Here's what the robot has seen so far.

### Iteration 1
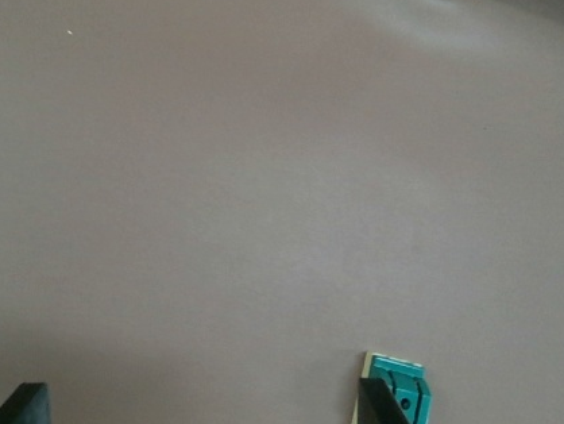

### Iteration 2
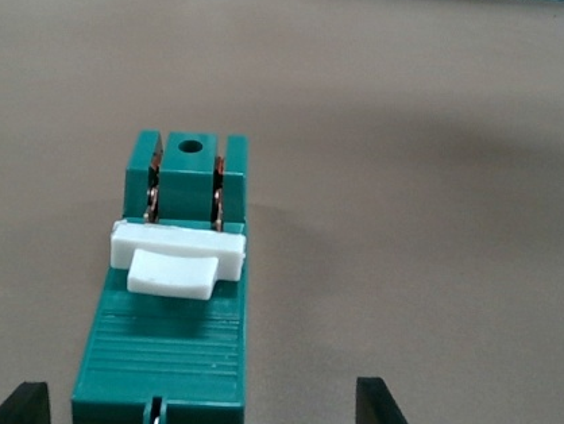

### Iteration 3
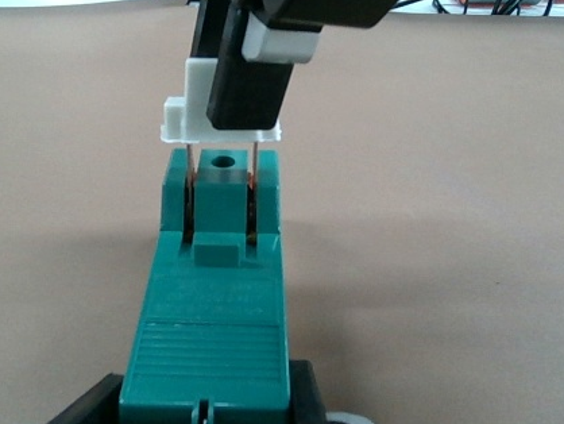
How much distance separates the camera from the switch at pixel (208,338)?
14.0 cm

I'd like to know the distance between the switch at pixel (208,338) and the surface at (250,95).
7.2 cm

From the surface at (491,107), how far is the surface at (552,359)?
21.9 cm

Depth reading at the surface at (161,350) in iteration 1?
42.8 cm

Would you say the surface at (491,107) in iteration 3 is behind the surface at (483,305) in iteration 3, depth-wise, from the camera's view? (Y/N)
Y

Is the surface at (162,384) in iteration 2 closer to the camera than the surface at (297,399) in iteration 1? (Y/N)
Y

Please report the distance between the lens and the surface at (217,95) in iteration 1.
46.1 cm

